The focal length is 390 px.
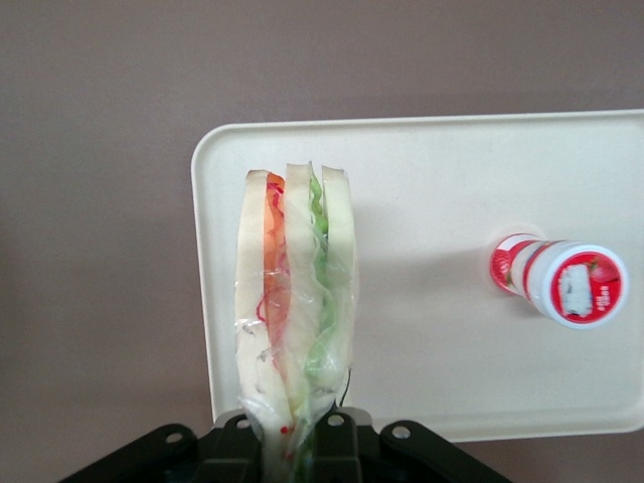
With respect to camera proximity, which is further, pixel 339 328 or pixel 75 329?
pixel 75 329

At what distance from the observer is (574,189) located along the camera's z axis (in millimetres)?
311

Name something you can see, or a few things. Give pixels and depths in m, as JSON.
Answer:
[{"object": "sandwich", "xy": [296, 327], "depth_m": 0.125}]

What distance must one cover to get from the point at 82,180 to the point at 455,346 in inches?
12.91

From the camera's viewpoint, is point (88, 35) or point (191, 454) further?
point (88, 35)

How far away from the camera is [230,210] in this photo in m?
0.304

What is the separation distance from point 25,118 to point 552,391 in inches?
18.92

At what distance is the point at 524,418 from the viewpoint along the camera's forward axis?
336 mm

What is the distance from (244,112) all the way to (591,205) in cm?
28.6

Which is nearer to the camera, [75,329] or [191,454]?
[191,454]

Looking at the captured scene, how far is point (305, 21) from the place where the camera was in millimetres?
292

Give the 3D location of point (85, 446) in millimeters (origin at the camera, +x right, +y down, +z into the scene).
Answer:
(-204, 169, 330)

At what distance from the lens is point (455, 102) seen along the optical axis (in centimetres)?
30.2

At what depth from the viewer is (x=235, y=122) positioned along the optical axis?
0.983 feet

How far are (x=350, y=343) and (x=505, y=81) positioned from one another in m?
0.268

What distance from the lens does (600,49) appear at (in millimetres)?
300

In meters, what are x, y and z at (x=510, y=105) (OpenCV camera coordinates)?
(0.145, -0.111, 0.304)

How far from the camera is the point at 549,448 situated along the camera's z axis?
34.2cm
